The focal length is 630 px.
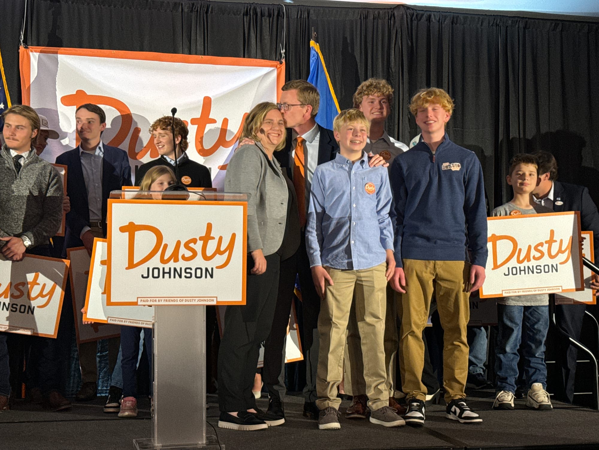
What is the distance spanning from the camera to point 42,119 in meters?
4.09

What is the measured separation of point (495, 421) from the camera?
330 cm

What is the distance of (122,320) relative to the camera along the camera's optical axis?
3.38 m

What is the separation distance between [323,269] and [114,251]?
1098 mm

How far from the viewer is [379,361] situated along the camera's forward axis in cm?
319

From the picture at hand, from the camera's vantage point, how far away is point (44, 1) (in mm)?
4336

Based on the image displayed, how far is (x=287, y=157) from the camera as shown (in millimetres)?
3699

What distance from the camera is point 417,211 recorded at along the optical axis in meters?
3.40

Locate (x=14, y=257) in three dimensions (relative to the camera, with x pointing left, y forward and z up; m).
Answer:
(1.59, 3.51, -0.18)

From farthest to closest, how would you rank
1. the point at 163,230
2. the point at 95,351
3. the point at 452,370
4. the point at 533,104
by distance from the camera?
1. the point at 533,104
2. the point at 95,351
3. the point at 452,370
4. the point at 163,230

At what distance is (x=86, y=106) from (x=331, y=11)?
1.96 meters

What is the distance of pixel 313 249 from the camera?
3.23 m

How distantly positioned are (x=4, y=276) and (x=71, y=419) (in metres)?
0.88

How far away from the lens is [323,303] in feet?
10.6

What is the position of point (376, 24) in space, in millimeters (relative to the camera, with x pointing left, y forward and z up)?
(-591, 4820, 1531)

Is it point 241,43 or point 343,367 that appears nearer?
point 343,367

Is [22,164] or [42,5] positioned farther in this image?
[42,5]

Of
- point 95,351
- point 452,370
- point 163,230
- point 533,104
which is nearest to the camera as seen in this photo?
point 163,230

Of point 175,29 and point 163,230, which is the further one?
point 175,29

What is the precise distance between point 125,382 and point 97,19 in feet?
8.30

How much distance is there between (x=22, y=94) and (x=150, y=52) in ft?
2.90

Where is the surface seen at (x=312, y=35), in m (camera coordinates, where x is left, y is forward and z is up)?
(-0.10, 4.67, 1.40)

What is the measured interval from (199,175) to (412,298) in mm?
1536
